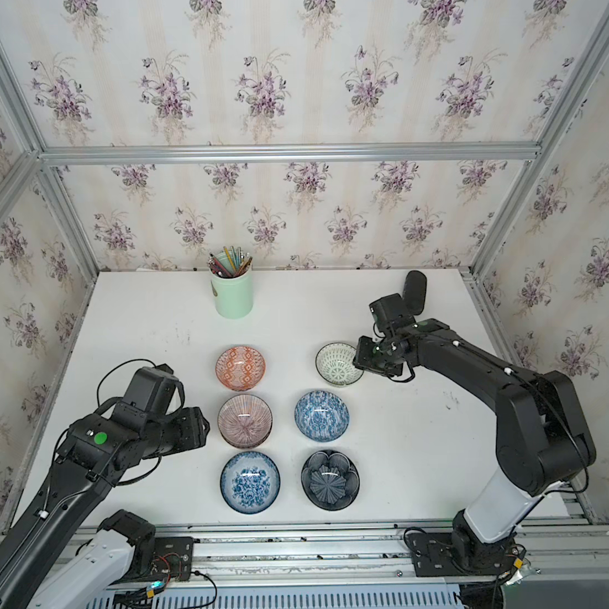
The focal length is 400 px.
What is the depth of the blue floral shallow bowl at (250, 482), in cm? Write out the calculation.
Actual span ≈ 12.6 cm
Edges: (219, 482), (282, 482)
Apparent span = 282 - 219 = 63 px
Distance = focal length · actual span / apparent span = 400 · 12.6 / 63 = 80.0 cm
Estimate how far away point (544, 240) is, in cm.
99.5
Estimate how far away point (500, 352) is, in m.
1.067
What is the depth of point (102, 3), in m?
0.761
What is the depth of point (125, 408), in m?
0.552
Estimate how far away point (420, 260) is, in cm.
126.7
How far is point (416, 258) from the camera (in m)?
1.257
